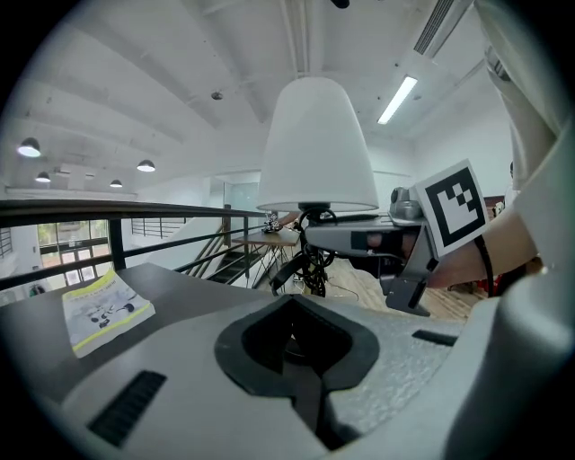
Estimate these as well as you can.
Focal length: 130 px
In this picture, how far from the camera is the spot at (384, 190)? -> 301.5 cm.
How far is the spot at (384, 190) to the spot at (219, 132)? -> 508.1 cm.
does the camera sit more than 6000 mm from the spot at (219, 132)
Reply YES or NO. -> NO.
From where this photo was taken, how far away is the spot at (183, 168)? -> 378.0 cm.
